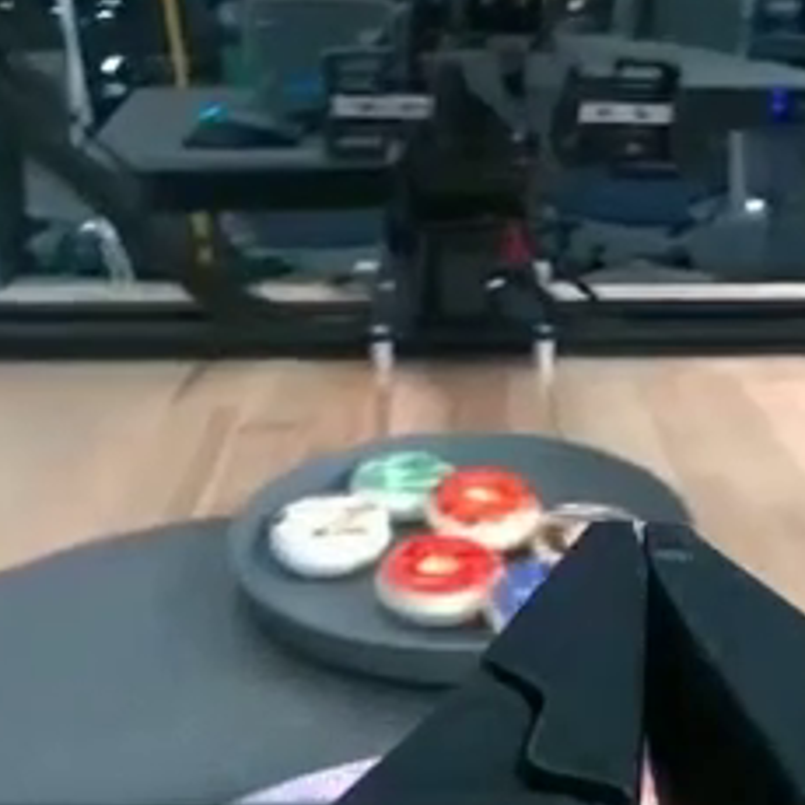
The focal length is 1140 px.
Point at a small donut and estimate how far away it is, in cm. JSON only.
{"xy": [330, 537], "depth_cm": 47.2}
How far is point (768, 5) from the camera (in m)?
3.33
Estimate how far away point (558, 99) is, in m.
0.57
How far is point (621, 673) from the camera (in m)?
0.07
